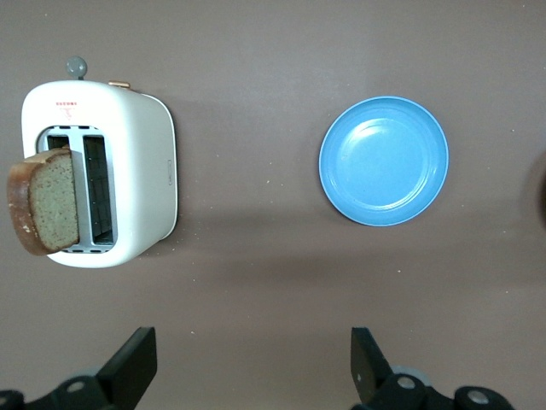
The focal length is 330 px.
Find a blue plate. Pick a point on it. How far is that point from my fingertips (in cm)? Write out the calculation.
Where the fingertips would meet: at (255, 333), depth ≈ 16.4 cm
Blue plate: at (384, 161), depth ≈ 52.4 cm
Ahead = object depth - fingertip depth = 52.4 - 16.4 = 36.0 cm
Right of the fingertips ≈ 18.2 cm
Down from the fingertips ≈ -13.6 cm
Distance = √(ahead² + right² + down²) = √(36.0² + 18.2² + (-13.6)²) = 42.6 cm
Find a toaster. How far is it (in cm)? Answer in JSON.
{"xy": [137, 171], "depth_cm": 39.4}
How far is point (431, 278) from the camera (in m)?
0.566
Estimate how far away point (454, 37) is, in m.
0.495
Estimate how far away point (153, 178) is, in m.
0.437
